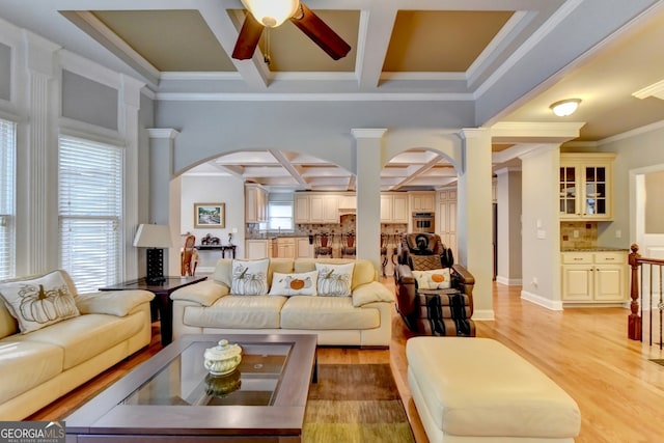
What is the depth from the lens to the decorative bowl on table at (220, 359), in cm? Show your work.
Edge pixels: (203, 357), (242, 357)
Actual size across the view ≈ 22.6 cm
Size in the image = 242 - 203 = 39 px
Focal length ≈ 330 px
Depth = focal length * actual size / size in the image = 330 * 22.6 / 39 = 191.2 cm
